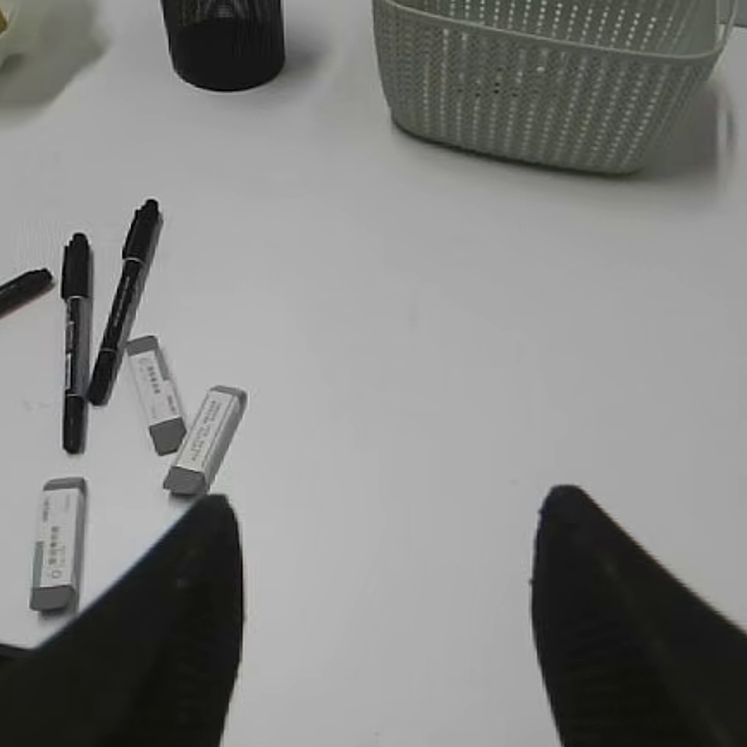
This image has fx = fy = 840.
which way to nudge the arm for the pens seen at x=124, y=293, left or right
left
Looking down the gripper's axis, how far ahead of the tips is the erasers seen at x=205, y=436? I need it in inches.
8.9 inches
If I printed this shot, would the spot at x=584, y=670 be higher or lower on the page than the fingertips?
lower
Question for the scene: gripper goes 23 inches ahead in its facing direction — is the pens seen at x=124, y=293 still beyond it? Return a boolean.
false
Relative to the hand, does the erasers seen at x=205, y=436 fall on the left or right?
left
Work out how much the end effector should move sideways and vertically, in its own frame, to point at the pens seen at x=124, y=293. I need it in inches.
left 5.0 inches; down 2.4 inches
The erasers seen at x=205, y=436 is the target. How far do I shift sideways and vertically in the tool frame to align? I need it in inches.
left 3.0 inches; down 3.9 inches
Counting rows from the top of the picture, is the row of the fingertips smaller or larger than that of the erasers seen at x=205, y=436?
larger
